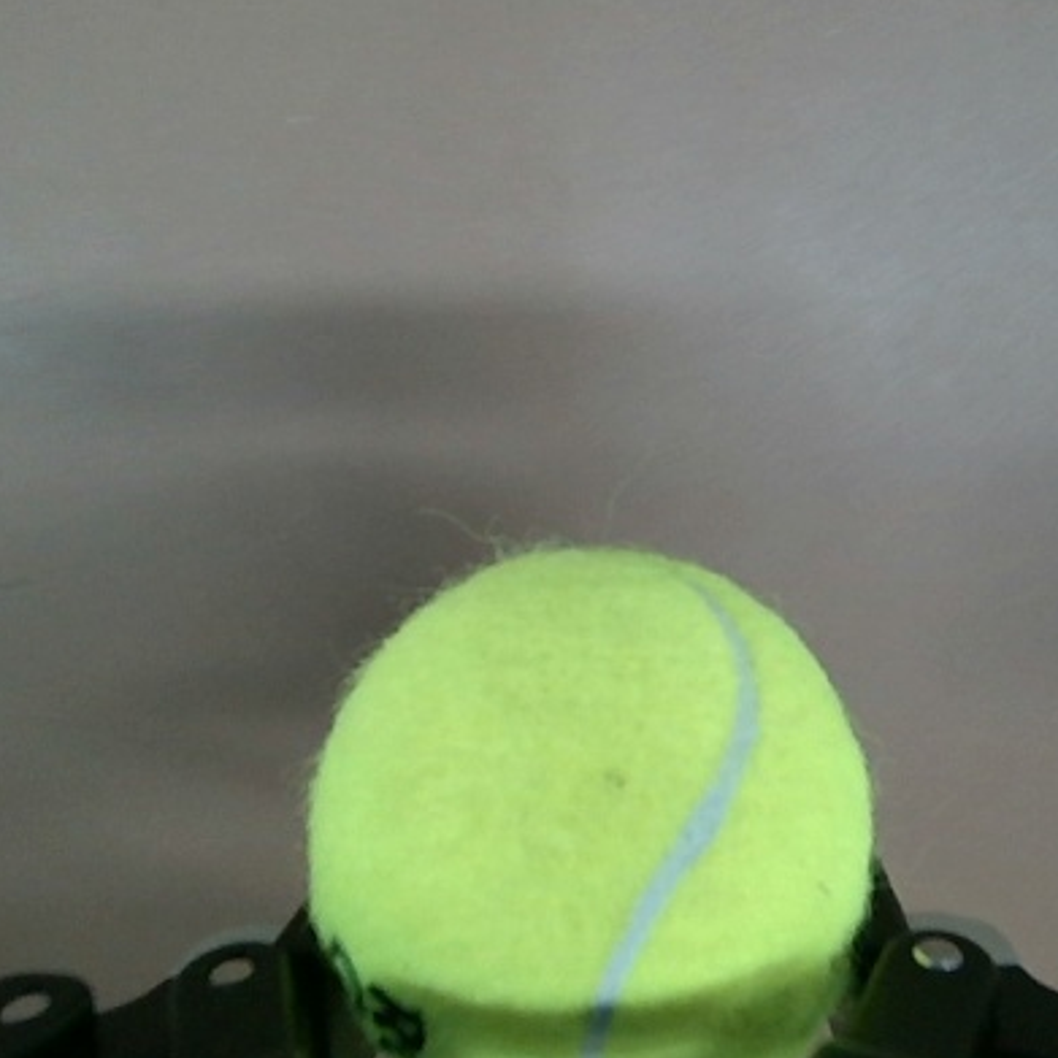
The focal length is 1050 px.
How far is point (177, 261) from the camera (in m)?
0.28
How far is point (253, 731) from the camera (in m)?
0.30
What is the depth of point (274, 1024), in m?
0.10
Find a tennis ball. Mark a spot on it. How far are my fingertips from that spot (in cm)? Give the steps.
Where the fingertips would meet: pixel (613, 850), depth ≈ 16.4 cm
Tennis ball: pixel (588, 796), depth ≈ 10.4 cm
Forward = object depth - fingertip depth = 10.4 - 16.4 = -6.0 cm
Right of the fingertips ≈ 0.1 cm
Down from the fingertips ≈ -2.7 cm
Distance = √(forward² + right² + down²) = √((-6.0)² + 0.1² + (-2.7)²) = 6.6 cm
